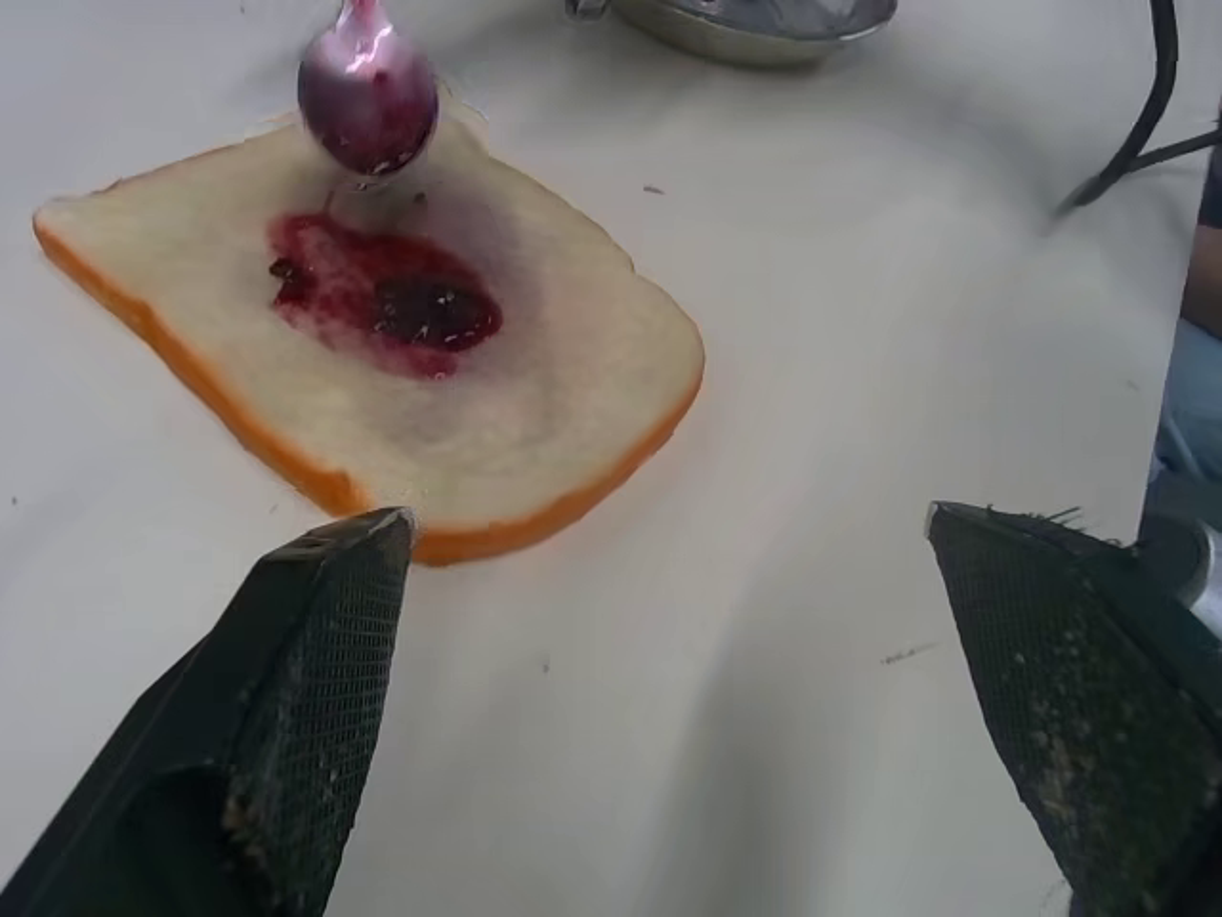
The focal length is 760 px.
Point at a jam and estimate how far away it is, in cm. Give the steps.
Pixel: (382, 295)
Opposite edges: (270, 271), (498, 328)
Size in the image = √((498 − 270)² + (328 − 271)²) = 235 px
Real size ≈ 5.2 cm
Distance from the camera = focal length × real size ÷ size in the image = 760 × 5.2 ÷ 235 = 16.8 cm
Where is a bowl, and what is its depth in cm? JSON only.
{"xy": [764, 31], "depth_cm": 26.7}
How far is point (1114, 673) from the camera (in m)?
0.065
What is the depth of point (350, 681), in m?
0.079
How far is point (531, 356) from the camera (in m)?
0.170
